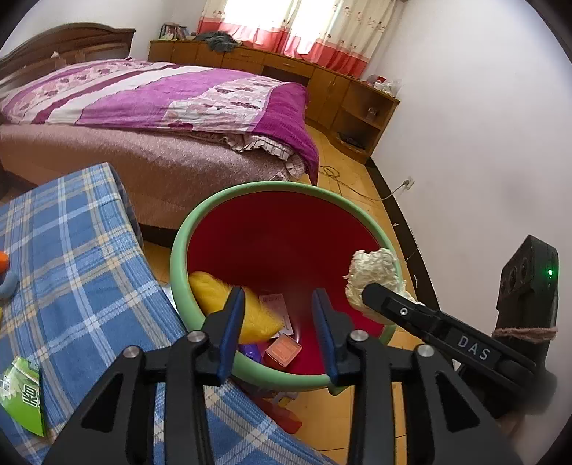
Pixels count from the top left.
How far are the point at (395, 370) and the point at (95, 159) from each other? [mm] 833 mm
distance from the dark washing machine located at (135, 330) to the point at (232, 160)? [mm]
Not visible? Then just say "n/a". n/a
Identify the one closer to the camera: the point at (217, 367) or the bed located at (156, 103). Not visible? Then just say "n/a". The point at (217, 367)
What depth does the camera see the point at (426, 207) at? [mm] 1203 mm
